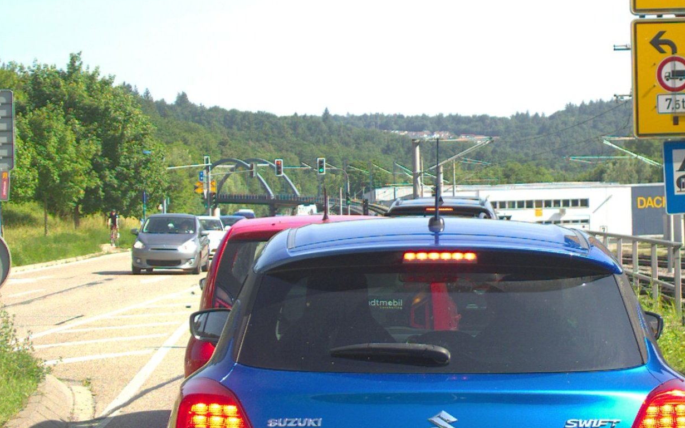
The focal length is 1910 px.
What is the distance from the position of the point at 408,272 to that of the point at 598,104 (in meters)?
14.2

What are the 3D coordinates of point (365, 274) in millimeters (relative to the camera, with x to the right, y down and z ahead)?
(67, 172, 5501)

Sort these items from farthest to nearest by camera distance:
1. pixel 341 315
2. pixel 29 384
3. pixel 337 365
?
pixel 29 384, pixel 341 315, pixel 337 365

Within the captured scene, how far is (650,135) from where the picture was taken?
18.9 m

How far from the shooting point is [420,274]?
5.56 m

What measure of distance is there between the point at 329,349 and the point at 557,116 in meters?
13.2

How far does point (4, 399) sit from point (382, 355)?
695cm

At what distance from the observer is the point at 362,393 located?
17.4 ft

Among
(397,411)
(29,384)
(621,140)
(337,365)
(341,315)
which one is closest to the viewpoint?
(397,411)

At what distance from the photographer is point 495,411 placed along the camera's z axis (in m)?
5.25

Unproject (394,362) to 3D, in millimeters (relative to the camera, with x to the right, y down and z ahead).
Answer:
(180, 510, 6578)

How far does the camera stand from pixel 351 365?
5.58 meters

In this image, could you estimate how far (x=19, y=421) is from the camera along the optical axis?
12.1m

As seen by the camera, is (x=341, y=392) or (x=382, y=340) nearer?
(x=341, y=392)

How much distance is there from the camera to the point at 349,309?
5.32 metres

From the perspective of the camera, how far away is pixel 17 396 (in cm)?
1331

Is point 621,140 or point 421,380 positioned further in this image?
point 621,140

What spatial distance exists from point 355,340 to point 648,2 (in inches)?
524

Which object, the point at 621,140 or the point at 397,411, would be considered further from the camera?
the point at 621,140

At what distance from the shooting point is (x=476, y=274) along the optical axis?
219 inches

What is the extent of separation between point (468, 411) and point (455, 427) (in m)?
0.06

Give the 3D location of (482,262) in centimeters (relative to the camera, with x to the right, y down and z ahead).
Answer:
(40, 14, 547)

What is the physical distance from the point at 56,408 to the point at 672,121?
8.22 metres
